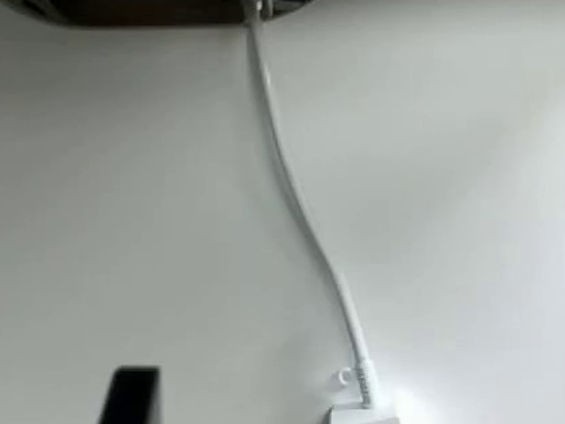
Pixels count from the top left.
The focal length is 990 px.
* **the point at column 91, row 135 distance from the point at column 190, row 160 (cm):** 6.6
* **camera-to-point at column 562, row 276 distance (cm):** 62.4
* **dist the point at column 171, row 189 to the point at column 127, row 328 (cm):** 10.1
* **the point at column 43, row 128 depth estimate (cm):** 63.7
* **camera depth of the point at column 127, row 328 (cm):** 66.0
